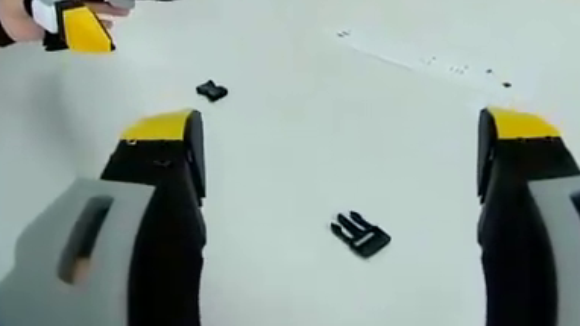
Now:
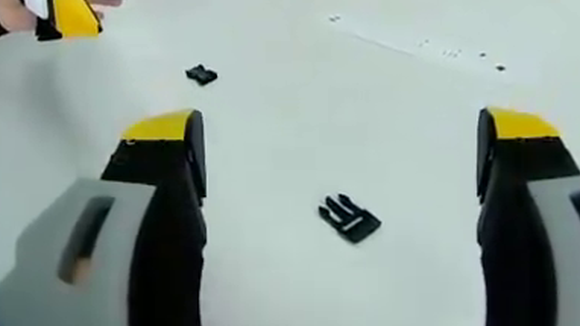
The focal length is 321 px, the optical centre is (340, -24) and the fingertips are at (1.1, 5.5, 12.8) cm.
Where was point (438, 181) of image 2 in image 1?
[444, 196]
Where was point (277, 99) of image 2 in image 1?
[285, 115]
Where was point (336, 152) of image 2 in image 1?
[345, 169]
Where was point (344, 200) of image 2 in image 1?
[355, 217]
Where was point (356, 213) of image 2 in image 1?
[367, 229]
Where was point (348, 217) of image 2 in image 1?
[360, 233]
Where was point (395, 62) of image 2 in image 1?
[402, 78]
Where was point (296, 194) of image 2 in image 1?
[306, 211]
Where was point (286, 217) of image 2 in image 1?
[295, 232]
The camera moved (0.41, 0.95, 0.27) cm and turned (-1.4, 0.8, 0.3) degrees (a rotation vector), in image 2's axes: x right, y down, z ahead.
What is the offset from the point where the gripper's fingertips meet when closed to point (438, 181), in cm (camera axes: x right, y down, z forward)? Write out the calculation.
Match in image 1: (444, 196)
Lens distortion: too large to triangulate
Depth by eye ≈ 16.6 cm
Right of the camera ≈ 6.2 cm
Down from the camera ≈ 13.0 cm
From the fingertips = (right, down, depth) - fingertips = (6.2, 13.0, 16.6) - (1.1, 5.5, 12.8) = (5.1, 7.5, 3.8) cm
Would the fingertips close on that exact spot? no
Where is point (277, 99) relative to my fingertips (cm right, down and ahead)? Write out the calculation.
Match in image 1: (285, 115)
Lens distortion: too large to triangulate
Depth by eye ≈ 26.2 cm
Right of the camera ≈ -5.5 cm
Down from the camera ≈ 10.8 cm
From the fingertips = (right, down, depth) - fingertips = (-5.5, 10.8, 26.2) - (1.1, 5.5, 12.8) = (-6.6, 5.3, 13.4) cm
Would the fingertips close on that exact spot? no
